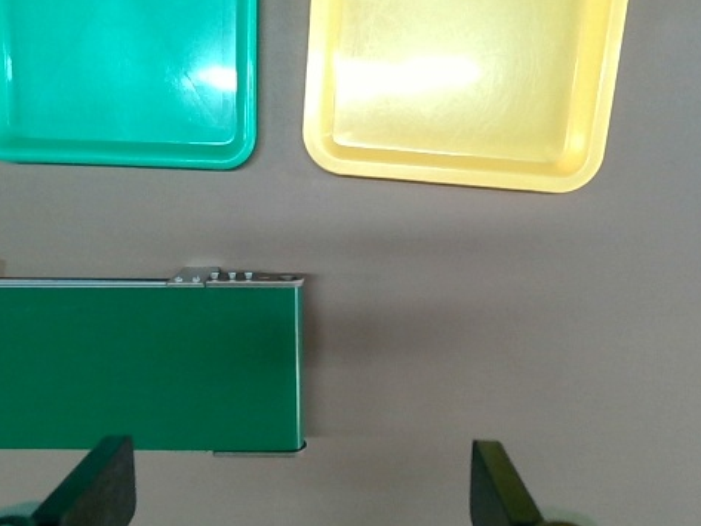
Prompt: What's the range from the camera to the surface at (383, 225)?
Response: 54.0 cm

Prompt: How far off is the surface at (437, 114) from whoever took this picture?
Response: 52.1 cm

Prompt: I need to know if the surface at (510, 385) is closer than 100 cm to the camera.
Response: yes

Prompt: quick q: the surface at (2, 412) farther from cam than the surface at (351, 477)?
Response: no

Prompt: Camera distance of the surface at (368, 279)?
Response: 55.0 cm

